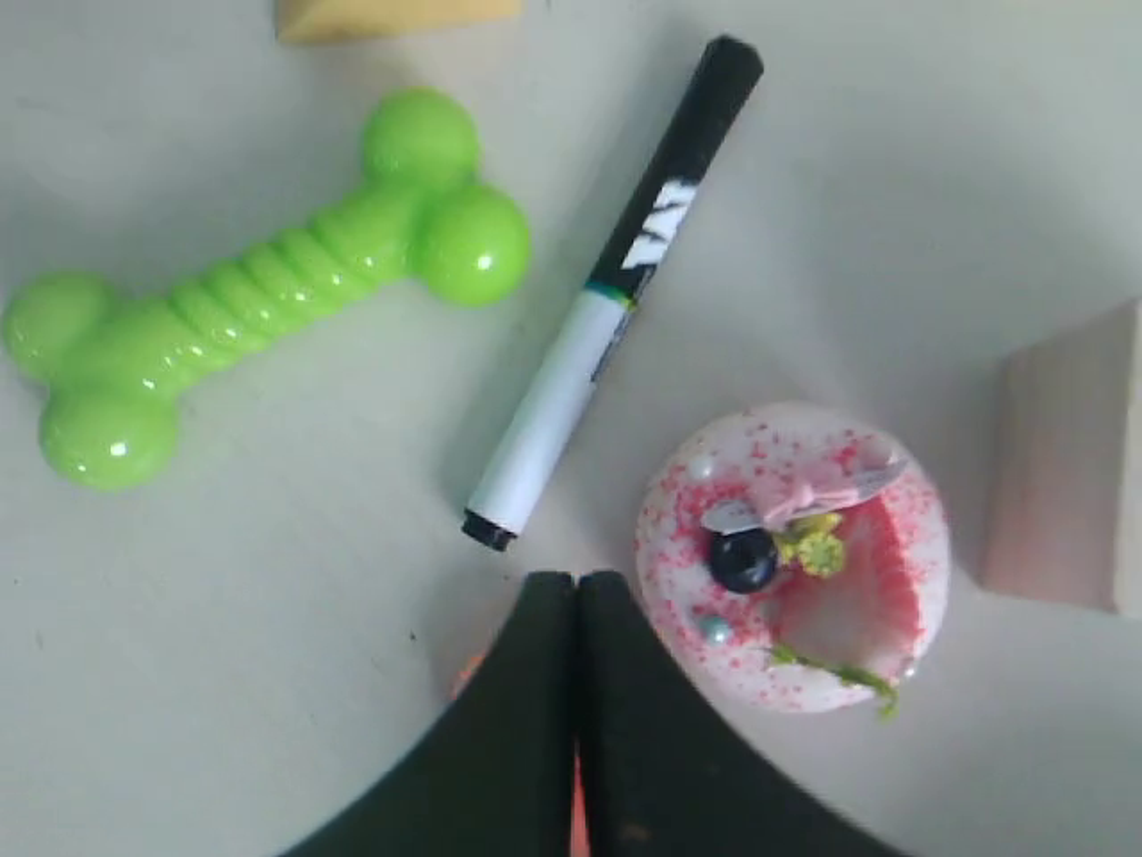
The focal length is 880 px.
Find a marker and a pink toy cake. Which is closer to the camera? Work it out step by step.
Marker: at (525, 459), depth ≈ 22.1 cm
Pink toy cake: at (827, 625), depth ≈ 17.6 cm
Depths: 17.6 < 22.1
Closer: pink toy cake
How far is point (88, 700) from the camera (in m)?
0.231
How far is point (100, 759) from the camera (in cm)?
22.9
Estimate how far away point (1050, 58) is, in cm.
24.0
